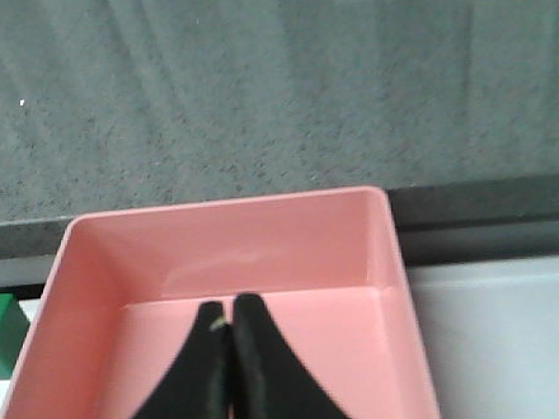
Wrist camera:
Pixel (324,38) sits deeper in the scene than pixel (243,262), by 17.2 centimetres.
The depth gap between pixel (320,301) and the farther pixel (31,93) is 14.7 centimetres.
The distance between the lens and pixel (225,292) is 52.0 centimetres.
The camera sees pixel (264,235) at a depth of 48.0 centimetres.
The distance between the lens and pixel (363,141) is 51.9 centimetres.
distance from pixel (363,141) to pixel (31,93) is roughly 37.3 centimetres
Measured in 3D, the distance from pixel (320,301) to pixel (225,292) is 7.8 centimetres.
